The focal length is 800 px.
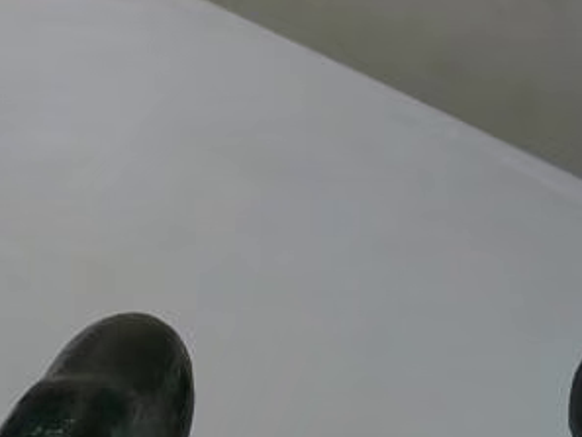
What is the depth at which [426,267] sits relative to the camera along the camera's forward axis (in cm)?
36.8

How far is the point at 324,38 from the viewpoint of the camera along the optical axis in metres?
0.878

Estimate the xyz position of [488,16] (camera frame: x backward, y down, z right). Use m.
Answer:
(-0.795, -0.195, 0.193)

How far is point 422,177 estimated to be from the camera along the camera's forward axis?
46.9cm

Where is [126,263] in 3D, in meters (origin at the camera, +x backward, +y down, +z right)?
(-0.344, 0.020, -0.070)

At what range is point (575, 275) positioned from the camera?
1.243 feet

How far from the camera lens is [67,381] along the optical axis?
0.078 meters

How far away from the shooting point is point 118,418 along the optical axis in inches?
2.86

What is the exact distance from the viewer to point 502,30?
0.788m

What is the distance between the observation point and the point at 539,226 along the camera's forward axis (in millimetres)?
424

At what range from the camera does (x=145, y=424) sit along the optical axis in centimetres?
8.1

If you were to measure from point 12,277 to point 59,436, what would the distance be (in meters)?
0.274

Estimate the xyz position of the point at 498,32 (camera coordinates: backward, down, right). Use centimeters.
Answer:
(-79.1, -18.0, 20.2)

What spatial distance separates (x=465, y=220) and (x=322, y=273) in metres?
0.106
